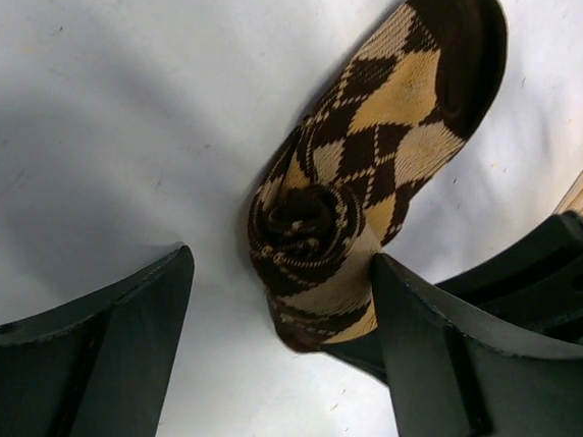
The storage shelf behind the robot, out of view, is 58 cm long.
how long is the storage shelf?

The storage shelf is 58 cm long.

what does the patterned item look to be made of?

soft knitted fabric

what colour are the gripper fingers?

The gripper fingers are black.

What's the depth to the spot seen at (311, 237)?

5.7 in or so.

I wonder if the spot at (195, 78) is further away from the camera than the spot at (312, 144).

No

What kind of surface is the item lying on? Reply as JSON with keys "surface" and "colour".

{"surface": "smooth, flat surface", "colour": "white"}

